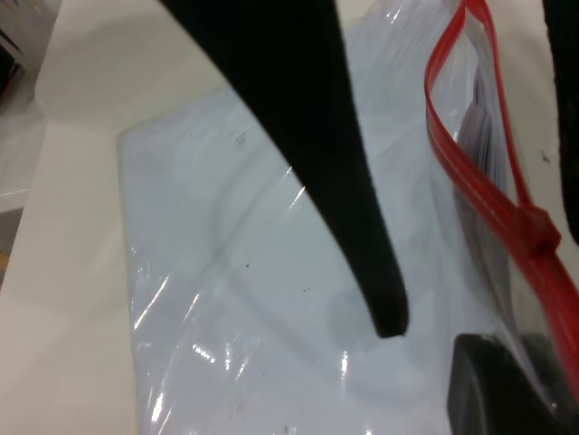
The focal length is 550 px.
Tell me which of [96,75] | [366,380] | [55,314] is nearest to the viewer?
[366,380]

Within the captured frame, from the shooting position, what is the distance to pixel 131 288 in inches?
12.12

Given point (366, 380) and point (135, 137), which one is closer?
point (366, 380)

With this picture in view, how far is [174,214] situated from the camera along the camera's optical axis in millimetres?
326

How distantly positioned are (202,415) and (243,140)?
0.163 meters

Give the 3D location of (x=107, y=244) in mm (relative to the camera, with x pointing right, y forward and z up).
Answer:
(-106, 331, -13)

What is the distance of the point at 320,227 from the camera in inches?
11.27

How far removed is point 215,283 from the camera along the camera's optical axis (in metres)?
0.290

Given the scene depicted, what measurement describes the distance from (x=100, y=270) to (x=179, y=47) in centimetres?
18.3

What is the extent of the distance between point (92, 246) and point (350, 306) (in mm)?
168

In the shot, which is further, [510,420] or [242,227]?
[242,227]

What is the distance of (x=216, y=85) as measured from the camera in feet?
1.227

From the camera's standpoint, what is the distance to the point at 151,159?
0.358 metres

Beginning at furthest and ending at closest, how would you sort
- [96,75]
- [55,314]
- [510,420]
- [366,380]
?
1. [96,75]
2. [55,314]
3. [366,380]
4. [510,420]

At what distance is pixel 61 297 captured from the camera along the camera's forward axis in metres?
0.322

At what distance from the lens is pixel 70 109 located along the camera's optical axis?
1.366 feet

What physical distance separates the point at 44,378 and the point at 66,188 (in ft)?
0.427

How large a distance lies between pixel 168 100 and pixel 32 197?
0.114 metres

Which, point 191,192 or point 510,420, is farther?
point 191,192

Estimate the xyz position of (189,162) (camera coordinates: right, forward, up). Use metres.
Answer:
(-0.059, 0.345, 0.037)

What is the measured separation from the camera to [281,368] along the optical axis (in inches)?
9.92

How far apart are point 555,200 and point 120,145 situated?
26.8cm

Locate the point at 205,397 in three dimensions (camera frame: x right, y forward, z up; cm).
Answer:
(-3.7, 25.8, -8.2)
